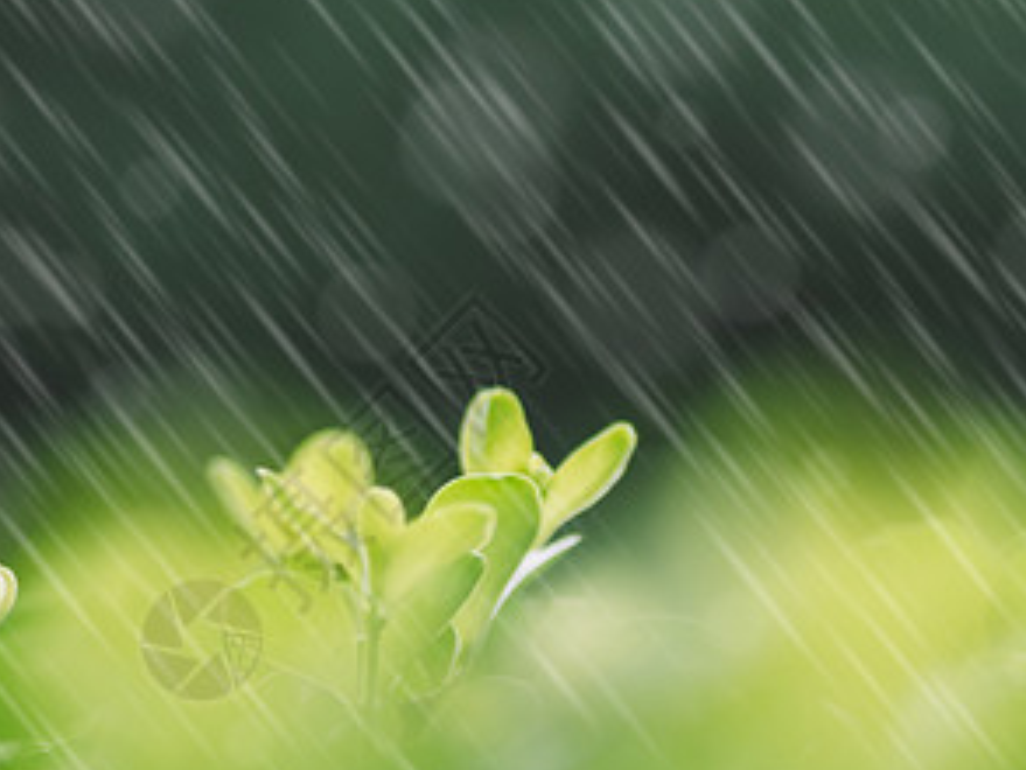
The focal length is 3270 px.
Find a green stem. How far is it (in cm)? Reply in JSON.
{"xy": [369, 659], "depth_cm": 35.5}
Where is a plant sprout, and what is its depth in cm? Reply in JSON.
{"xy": [428, 547], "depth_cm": 36.3}
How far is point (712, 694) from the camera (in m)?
0.310
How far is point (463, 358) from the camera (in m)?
0.433
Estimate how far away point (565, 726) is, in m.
0.318
